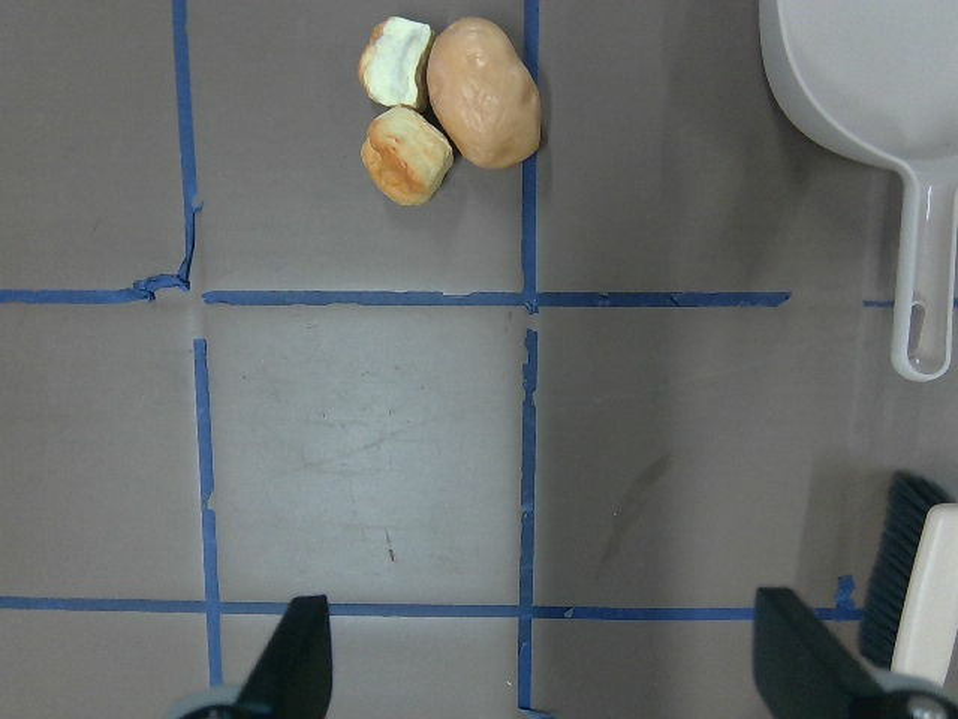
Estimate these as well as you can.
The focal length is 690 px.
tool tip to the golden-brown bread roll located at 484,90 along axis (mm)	281
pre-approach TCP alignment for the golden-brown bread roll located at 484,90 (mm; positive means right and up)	-14, 191
